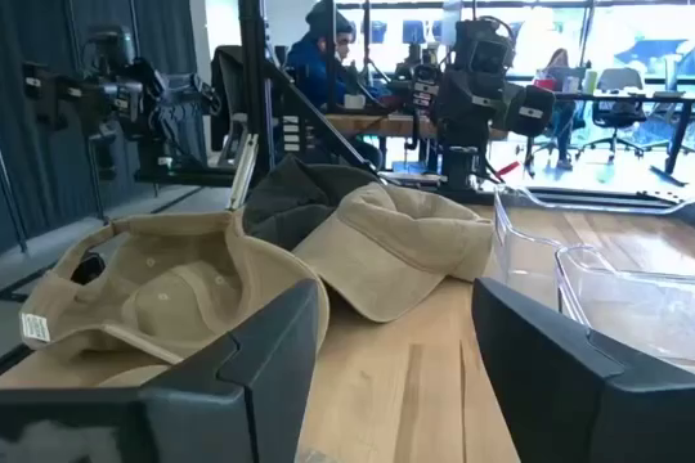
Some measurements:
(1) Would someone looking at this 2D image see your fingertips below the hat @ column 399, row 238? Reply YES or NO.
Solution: YES
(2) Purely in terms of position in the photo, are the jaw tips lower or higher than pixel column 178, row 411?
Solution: higher
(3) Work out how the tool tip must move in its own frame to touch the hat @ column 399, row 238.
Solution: right by 2.6 centimetres, down by 11.5 centimetres, forward by 34.0 centimetres
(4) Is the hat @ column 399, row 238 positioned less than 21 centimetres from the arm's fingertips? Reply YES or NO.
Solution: NO
